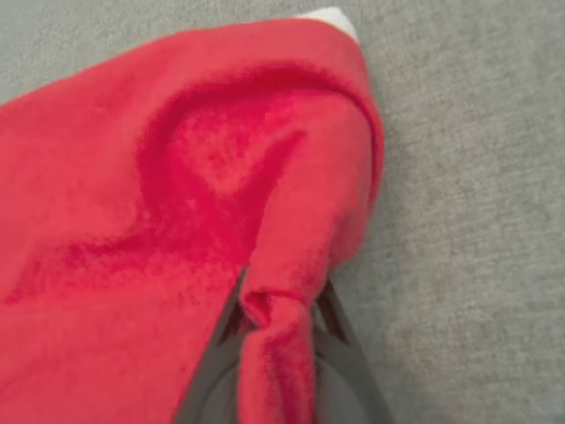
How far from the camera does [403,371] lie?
9.8cm

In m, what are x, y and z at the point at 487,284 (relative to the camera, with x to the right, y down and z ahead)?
(0.043, 0.015, 0.097)

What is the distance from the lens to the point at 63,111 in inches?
5.74

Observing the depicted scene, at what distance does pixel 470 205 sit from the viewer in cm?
10.4

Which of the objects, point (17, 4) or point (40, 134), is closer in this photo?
point (40, 134)

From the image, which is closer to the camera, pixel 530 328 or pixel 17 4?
pixel 530 328

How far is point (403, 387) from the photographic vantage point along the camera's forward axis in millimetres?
97

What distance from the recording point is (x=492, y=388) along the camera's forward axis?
0.295 ft

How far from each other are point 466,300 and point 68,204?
0.11 m

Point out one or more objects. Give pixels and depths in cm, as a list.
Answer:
- red garment [41,277]: 13.5 cm

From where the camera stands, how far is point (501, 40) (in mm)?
116

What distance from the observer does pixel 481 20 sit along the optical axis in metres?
0.12

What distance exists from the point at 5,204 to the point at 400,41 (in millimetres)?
132

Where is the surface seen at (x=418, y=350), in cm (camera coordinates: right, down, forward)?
(2.9, 3.0, 9.8)

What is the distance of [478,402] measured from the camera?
9.0cm

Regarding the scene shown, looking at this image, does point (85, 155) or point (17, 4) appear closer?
point (85, 155)

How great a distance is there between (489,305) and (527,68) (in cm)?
5.6
